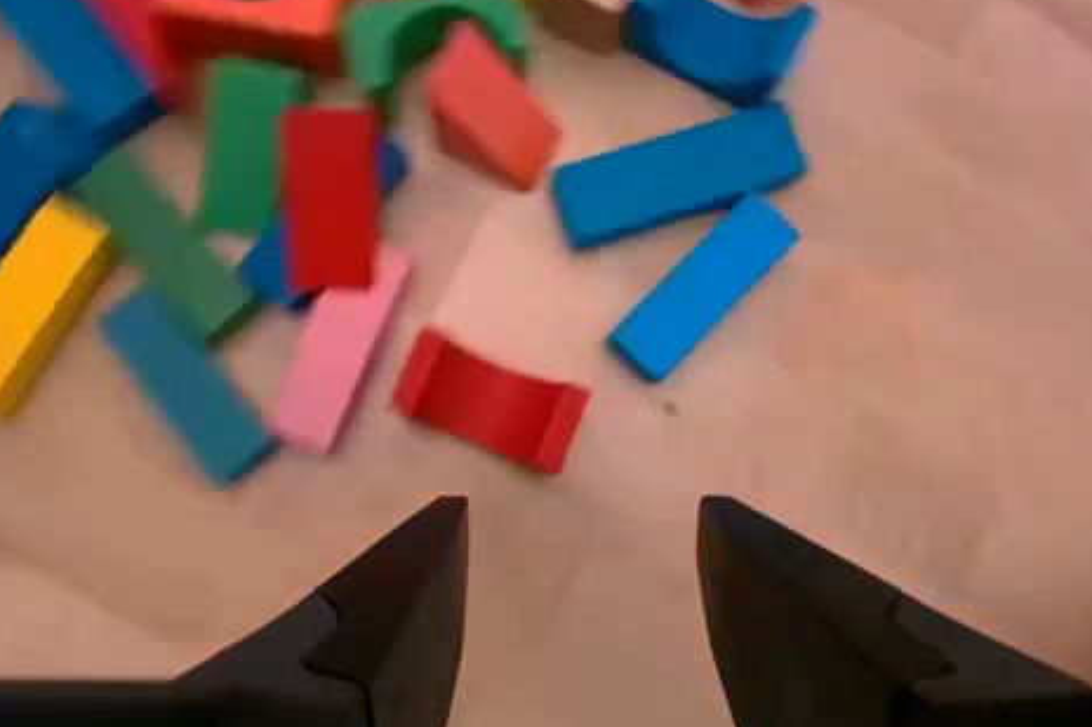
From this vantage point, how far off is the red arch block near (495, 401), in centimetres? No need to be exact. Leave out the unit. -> 26
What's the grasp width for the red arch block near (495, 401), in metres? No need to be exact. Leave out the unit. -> 0.03
